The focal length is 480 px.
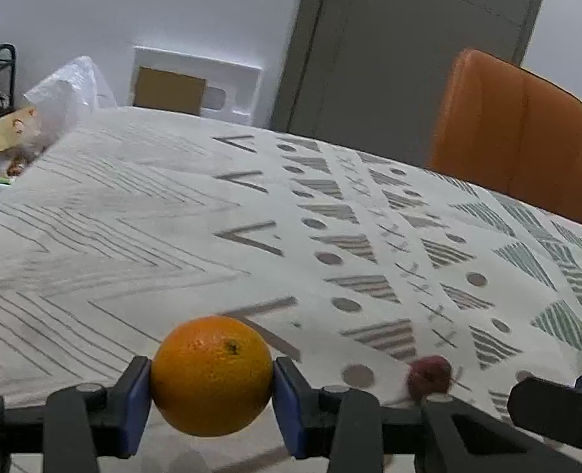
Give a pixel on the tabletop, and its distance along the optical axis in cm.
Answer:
(105, 224), 27.7 cm

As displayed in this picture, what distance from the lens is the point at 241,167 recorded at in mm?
402

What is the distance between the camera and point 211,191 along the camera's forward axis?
35.0 centimetres

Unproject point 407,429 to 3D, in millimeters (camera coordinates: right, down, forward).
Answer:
(27, 41, 96)

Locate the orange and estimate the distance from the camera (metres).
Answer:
(212,375), 0.127 metres

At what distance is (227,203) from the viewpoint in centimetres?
33.9

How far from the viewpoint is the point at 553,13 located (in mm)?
1428

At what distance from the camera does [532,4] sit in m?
1.504

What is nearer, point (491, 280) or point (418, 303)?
point (418, 303)

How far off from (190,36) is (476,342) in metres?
1.533

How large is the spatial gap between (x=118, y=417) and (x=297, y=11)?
1.638 meters

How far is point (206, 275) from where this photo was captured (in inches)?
10.31

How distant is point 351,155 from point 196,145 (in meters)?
0.172

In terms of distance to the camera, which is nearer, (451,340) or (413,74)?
(451,340)

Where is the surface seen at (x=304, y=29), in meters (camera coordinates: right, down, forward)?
(0.065, -0.722, 1.549)

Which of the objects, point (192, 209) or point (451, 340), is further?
point (192, 209)

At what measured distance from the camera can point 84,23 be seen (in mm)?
1453

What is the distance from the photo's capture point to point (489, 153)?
0.776 m

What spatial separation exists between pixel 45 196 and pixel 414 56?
5.256 ft
